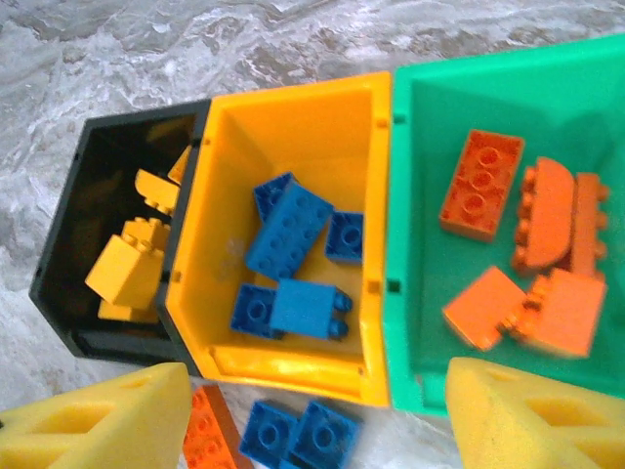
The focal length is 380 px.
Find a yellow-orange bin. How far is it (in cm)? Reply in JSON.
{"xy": [322, 132], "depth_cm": 26.2}
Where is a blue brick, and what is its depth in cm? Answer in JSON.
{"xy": [291, 230], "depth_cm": 24.9}
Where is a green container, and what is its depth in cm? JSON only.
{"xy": [557, 97], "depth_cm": 20.3}
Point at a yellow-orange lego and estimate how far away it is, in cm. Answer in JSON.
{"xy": [213, 439], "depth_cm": 24.4}
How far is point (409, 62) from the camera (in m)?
0.304
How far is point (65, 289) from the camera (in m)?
0.274
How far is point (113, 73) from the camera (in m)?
0.443
